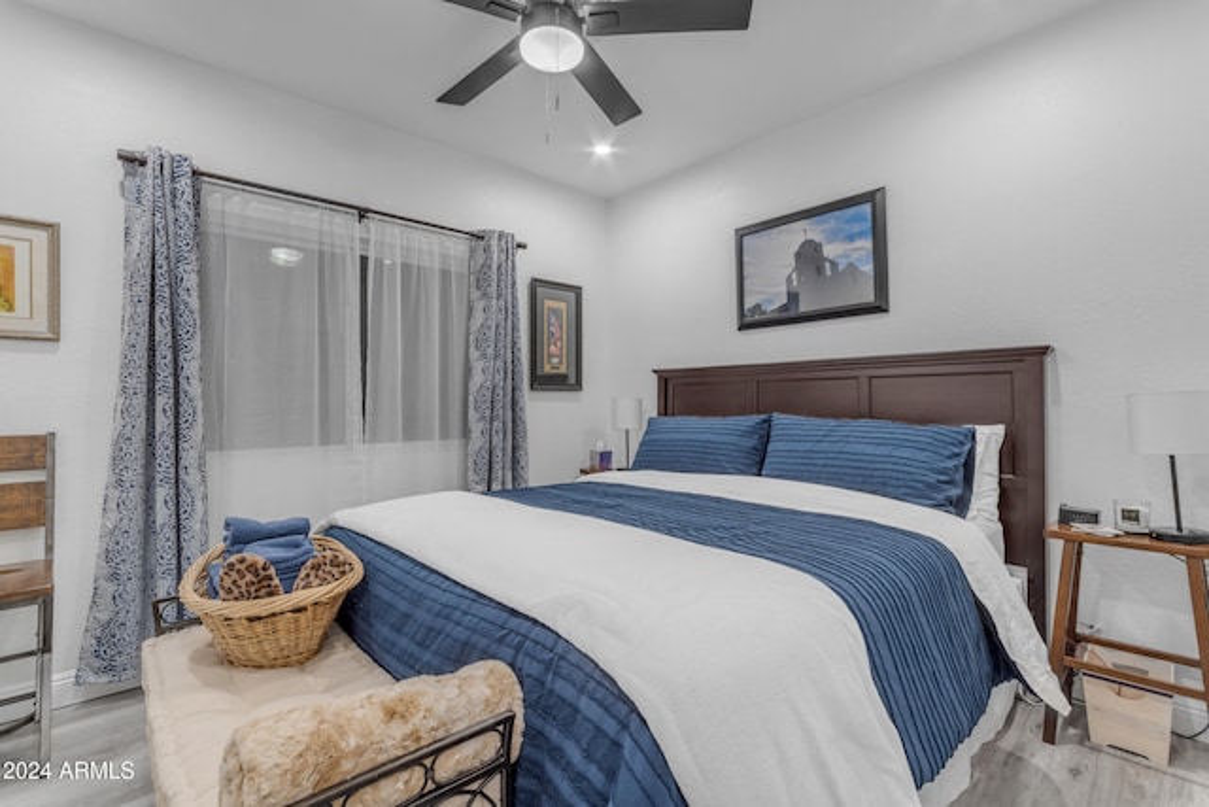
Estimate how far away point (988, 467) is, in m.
2.26
